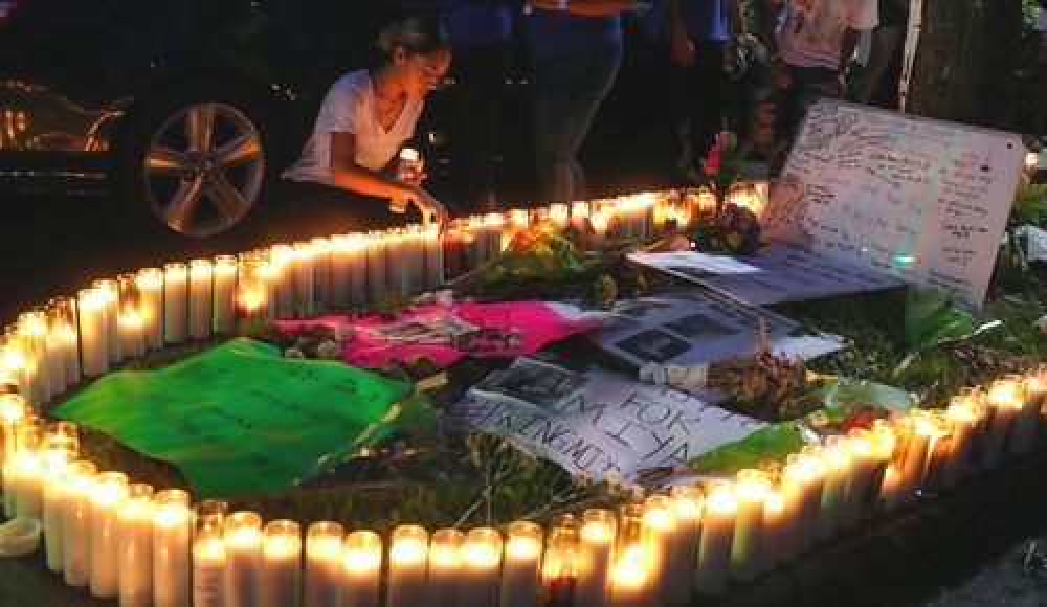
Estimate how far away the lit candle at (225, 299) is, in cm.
412.1
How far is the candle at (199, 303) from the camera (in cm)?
407.8
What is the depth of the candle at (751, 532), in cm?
287.3
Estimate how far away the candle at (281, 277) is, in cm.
424.6
